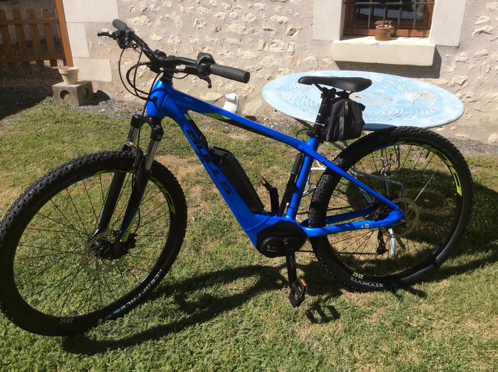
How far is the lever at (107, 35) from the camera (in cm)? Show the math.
Opposite edges: (97, 35), (116, 35)
Actual size ≈ 6.6 cm
Apparent size = 116 − 97 = 19 px
Focal length ≈ 460 px
Distance = focal length × actual size ÷ apparent size = 460 × 6.6 ÷ 19 = 159.8 cm
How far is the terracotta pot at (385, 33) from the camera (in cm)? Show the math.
Opposite edges: (374, 31), (394, 31)
Actual size ≈ 16.0 cm
Apparent size = 394 − 374 = 20 px
Distance = focal length × actual size ÷ apparent size = 460 × 16.0 ÷ 20 = 368.0 cm
